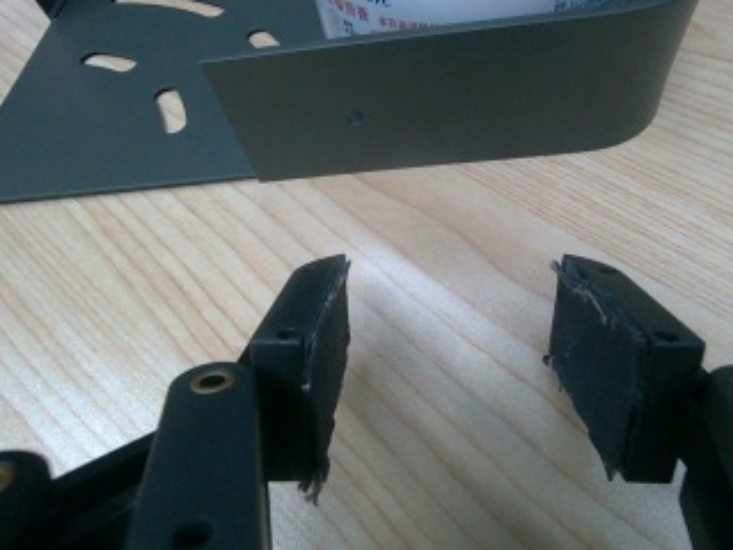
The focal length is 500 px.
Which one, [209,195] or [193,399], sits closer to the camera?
[193,399]

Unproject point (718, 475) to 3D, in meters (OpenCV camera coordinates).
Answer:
(0.043, 0.025, 0.058)

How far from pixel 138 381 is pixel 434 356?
0.232 ft

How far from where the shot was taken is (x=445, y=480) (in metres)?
0.098

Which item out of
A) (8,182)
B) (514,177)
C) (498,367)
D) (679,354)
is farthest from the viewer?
(8,182)

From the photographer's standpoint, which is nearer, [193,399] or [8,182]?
[193,399]

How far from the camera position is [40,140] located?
6.87 inches

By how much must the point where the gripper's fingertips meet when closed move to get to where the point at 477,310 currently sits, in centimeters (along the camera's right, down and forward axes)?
(0.9, 0.2, 0.5)

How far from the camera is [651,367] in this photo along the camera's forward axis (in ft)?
0.208

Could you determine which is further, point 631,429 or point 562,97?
point 562,97

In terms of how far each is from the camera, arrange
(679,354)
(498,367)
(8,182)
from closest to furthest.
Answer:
(679,354)
(498,367)
(8,182)

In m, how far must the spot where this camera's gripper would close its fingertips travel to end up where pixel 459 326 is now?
0.008

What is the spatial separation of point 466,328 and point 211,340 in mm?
62

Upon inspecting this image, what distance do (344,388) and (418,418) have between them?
0.018 meters

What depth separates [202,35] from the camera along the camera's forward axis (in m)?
0.192

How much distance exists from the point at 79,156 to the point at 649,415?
0.575ft

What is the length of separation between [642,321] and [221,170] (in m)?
0.124

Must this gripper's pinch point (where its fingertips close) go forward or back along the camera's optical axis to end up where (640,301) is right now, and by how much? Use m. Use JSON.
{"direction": "back", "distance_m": 0.038}

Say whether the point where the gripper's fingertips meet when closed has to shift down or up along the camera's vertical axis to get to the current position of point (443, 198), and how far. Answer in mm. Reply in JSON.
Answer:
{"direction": "up", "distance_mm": 27}

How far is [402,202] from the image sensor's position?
0.137m

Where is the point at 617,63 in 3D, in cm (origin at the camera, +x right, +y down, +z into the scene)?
(5.8, -4.9, 11.1)

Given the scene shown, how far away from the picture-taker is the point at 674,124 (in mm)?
135

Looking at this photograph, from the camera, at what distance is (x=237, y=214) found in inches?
5.70

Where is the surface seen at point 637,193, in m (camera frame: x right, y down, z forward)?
(0.071, -0.021, 0.125)

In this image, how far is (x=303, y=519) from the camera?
0.100m

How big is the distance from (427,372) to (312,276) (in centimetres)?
3.9

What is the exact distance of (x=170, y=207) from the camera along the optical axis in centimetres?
15.1
